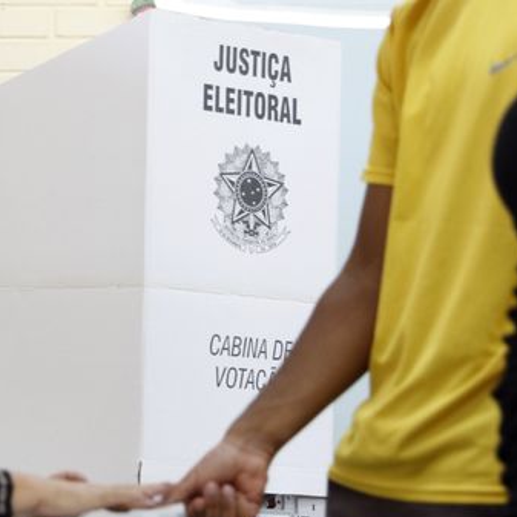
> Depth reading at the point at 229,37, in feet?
12.9 feet
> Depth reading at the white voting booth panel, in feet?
12.7 feet
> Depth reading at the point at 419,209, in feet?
8.9 feet
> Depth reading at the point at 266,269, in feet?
13.1 feet
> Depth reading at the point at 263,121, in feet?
13.1 feet
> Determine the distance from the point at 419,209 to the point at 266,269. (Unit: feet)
4.2 feet
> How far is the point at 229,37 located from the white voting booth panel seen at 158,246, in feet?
1.2 feet
